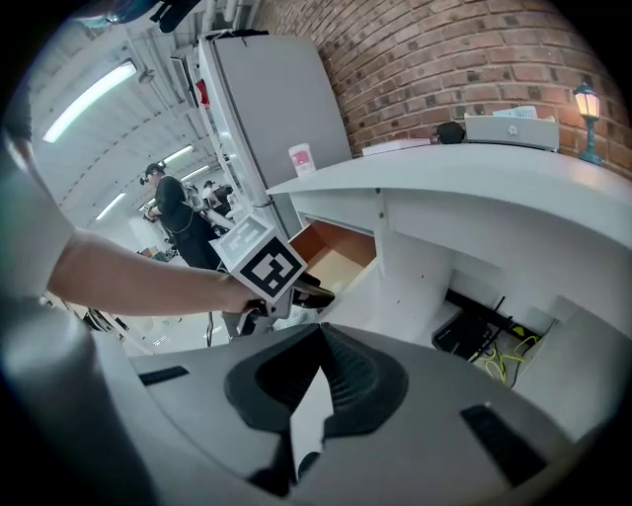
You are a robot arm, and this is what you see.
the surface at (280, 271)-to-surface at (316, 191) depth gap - 112 mm
